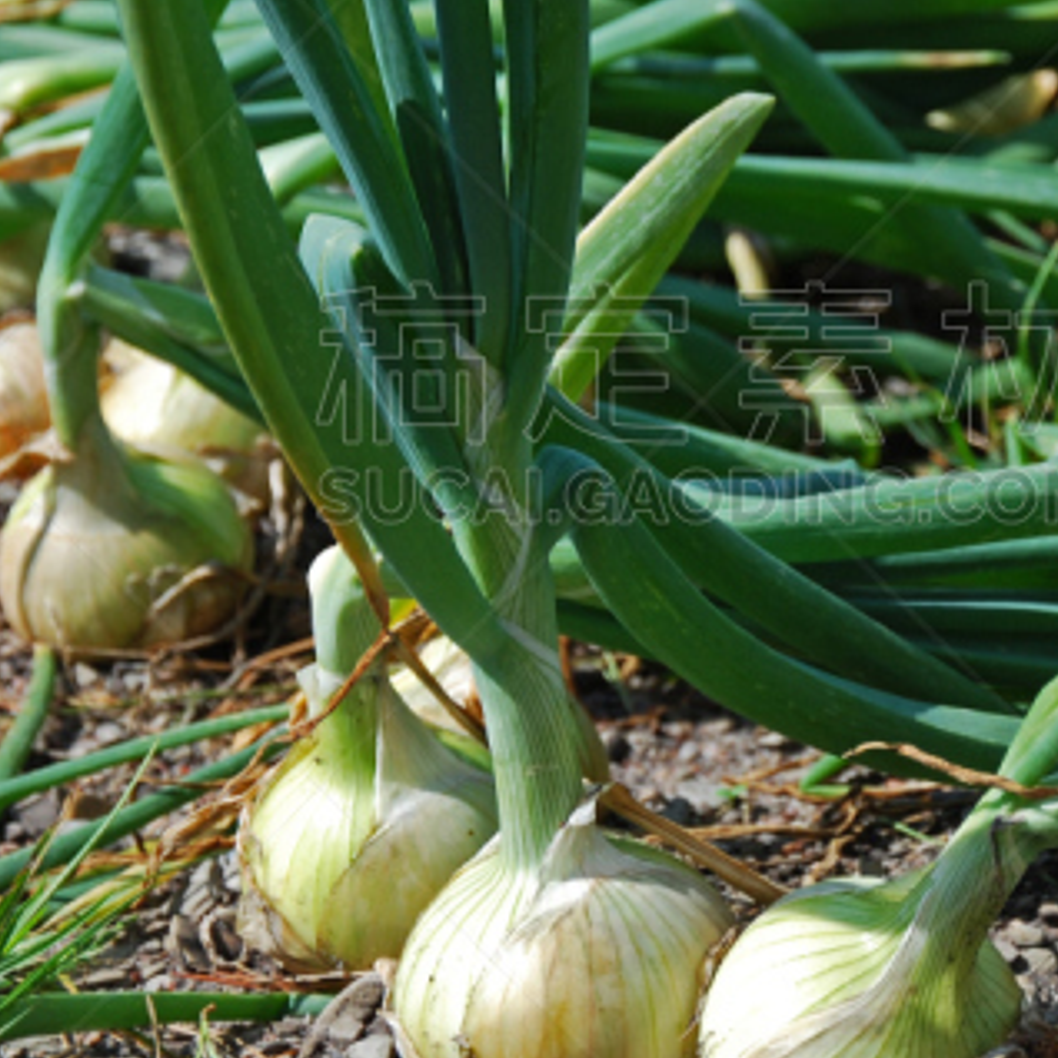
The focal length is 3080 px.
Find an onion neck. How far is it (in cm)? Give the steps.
Pixel: (524, 680)
Edge pixels: (500, 470), (540, 863)
Size in pixels = √((540 - 500)² + (863 - 470)²) = 395 px
Real size ≈ 9.3 cm
Distance from the camera = focal length × real size / size in pixels = 3080 × 9.3 / 395 = 72.5 cm
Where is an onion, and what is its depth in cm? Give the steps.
Pixel: (357, 806)
Edge pixels: (347, 560), (347, 966)
Size in pixels = 966 - 560 = 406 px
Real size ≈ 10.3 cm
Distance from the camera = focal length × real size / size in pixels = 3080 × 10.3 / 406 = 78.1 cm
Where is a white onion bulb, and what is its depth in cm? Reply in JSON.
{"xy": [873, 1033], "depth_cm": 68.2}
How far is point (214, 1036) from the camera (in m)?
0.775
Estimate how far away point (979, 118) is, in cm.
110.7
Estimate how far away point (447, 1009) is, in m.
0.720
